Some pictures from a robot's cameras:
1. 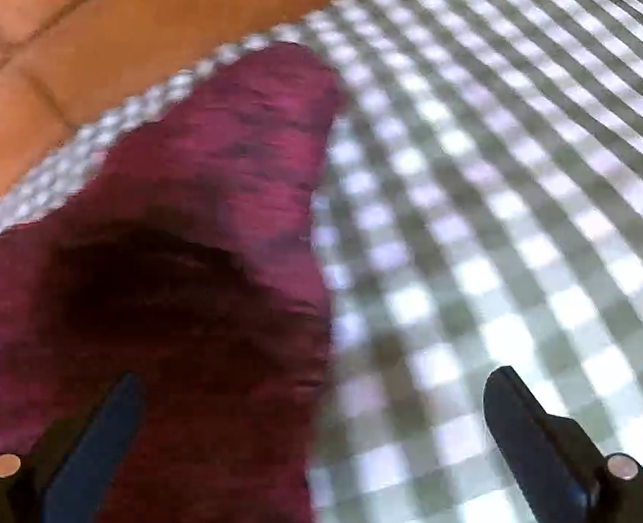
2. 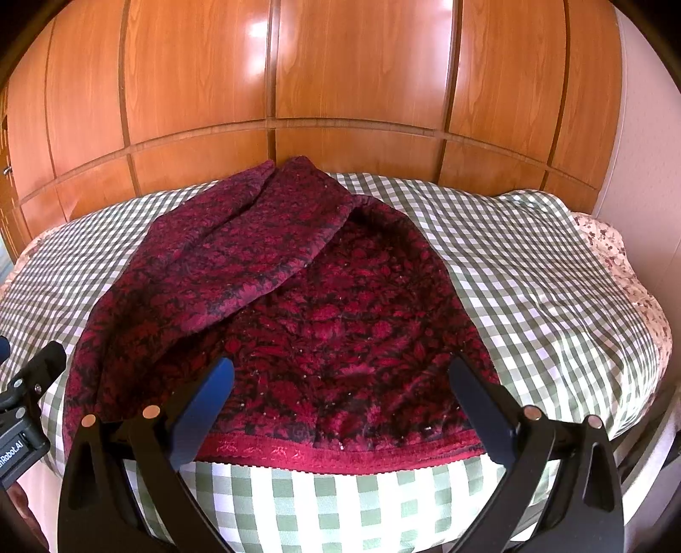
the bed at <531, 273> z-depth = 0.378 meters
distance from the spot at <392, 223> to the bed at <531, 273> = 0.282 meters
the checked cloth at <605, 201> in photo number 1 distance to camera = 0.184 meters
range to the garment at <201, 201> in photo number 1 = 0.225 meters
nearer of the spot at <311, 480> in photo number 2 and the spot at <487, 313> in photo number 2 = the spot at <311, 480> in photo number 2
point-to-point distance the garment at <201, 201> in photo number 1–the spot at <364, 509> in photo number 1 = 0.163 meters
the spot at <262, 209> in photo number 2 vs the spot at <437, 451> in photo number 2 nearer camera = the spot at <437, 451> in photo number 2
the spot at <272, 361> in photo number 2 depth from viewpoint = 0.167 meters
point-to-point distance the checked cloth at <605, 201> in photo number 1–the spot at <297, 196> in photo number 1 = 0.154 meters
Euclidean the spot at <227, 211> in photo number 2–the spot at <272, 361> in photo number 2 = 0.252 meters
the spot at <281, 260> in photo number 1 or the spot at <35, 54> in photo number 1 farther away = the spot at <35, 54> in photo number 1
